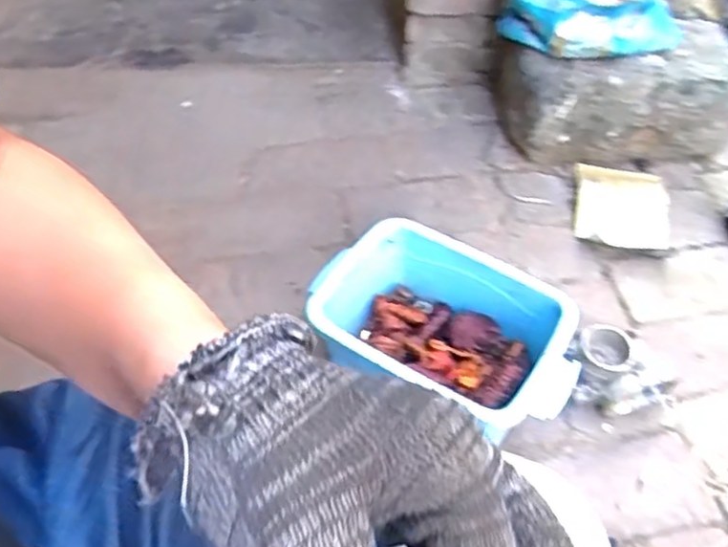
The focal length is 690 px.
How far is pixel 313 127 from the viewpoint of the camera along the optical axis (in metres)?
1.202

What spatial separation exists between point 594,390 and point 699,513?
179 mm

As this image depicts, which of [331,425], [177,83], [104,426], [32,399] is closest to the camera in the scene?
[331,425]

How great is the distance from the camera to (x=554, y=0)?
95.2cm

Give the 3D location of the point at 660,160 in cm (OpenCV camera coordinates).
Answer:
(49.8, -19.0, 111.3)

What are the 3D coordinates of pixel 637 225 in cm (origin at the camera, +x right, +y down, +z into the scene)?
(41.1, -7.3, 99.8)

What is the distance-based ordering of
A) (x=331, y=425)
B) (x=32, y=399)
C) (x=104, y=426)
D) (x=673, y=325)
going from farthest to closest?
1. (x=673, y=325)
2. (x=32, y=399)
3. (x=104, y=426)
4. (x=331, y=425)

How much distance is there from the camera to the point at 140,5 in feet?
4.358

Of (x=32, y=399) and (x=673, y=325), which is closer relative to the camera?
(x=32, y=399)

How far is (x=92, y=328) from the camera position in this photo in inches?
9.87

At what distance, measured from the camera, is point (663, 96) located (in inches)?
39.60

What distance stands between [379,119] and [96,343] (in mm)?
1005

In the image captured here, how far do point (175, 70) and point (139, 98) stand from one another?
0.263ft

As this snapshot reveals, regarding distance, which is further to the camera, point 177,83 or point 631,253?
point 177,83

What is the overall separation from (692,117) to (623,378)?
467 millimetres

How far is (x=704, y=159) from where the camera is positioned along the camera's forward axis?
111.7 cm

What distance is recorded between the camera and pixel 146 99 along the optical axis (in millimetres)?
1251

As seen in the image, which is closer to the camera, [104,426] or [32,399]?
[104,426]

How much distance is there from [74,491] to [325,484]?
243 mm

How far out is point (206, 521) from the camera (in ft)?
0.624

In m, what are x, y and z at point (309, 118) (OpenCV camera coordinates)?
(-0.092, -0.271, 1.212)

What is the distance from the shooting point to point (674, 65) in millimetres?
991

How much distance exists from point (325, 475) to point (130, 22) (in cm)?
131.8
